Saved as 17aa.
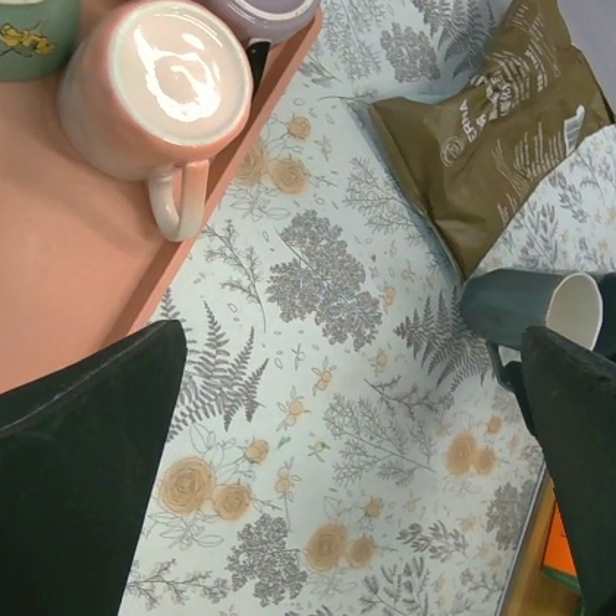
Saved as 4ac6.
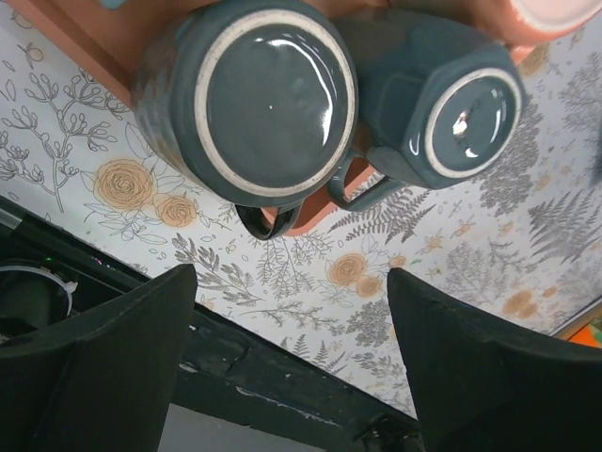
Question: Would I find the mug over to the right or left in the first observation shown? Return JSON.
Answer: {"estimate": "left"}

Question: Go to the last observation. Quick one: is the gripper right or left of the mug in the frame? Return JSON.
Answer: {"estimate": "left"}

